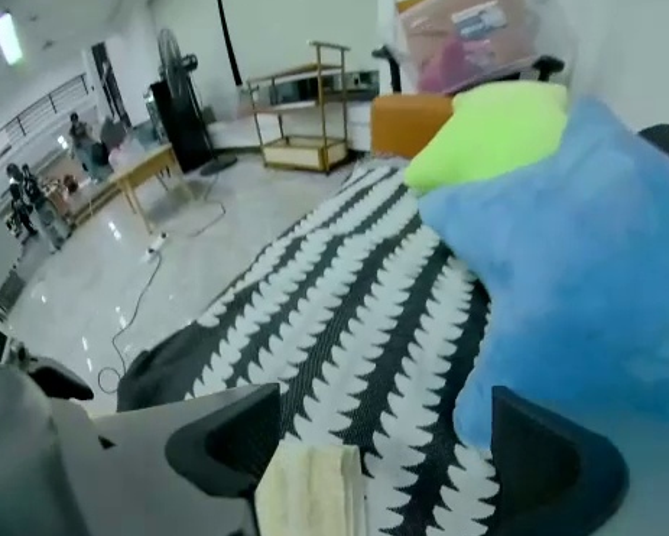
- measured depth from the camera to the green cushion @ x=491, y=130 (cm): 20
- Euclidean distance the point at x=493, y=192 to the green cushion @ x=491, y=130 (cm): 15
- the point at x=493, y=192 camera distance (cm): 13
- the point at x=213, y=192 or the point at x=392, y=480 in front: point at x=392, y=480
